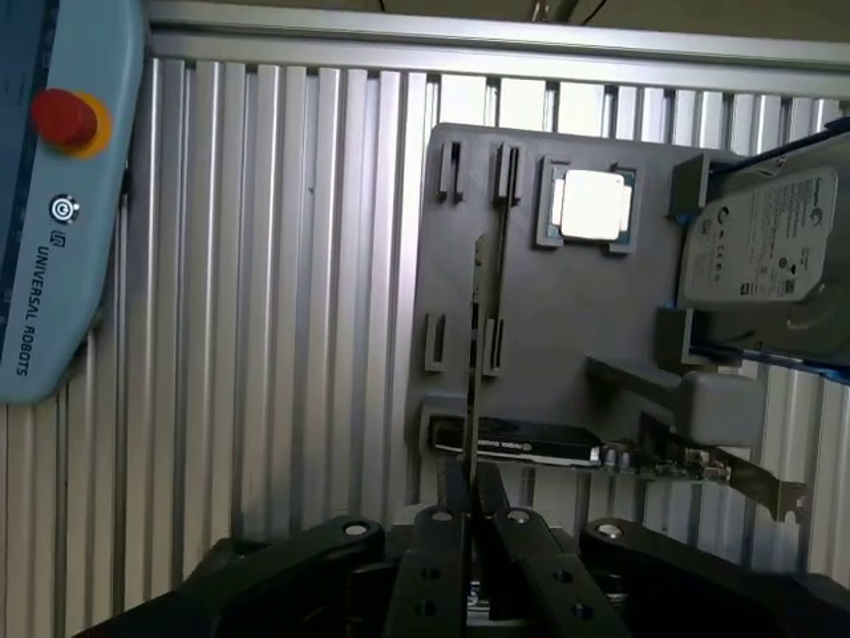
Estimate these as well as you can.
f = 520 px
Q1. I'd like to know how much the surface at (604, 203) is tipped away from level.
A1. 1 deg

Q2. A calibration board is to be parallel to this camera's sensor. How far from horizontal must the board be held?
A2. 2 deg

